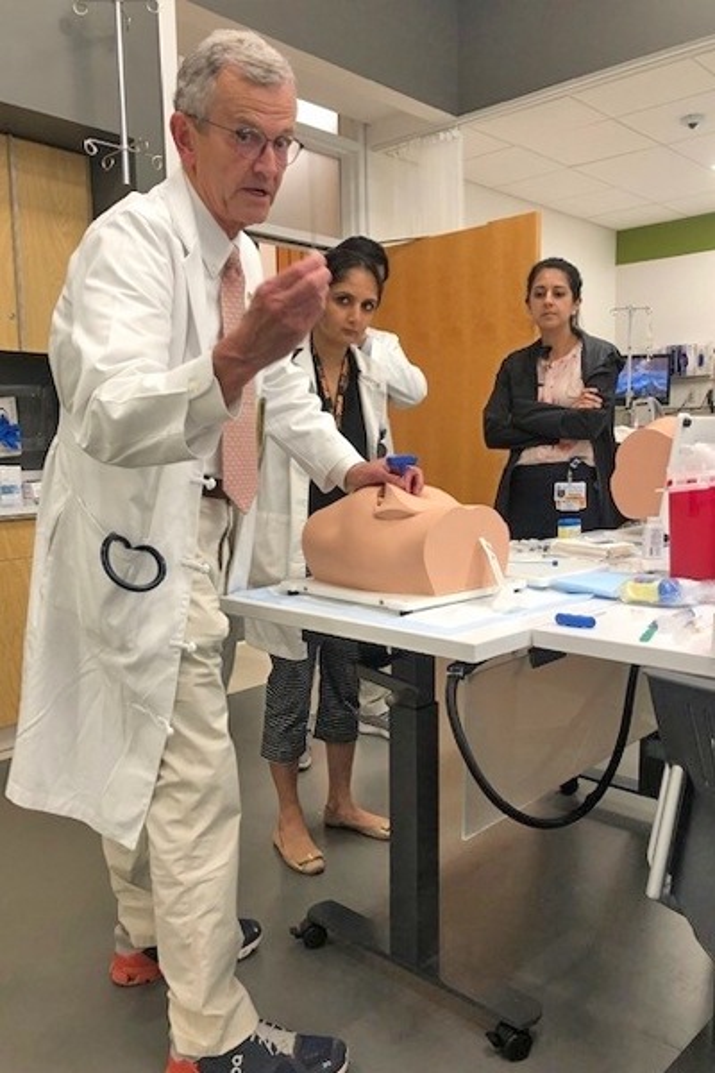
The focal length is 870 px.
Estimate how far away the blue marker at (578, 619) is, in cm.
117.9
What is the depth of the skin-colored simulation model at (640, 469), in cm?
186.0
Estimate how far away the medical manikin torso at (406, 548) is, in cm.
142.3
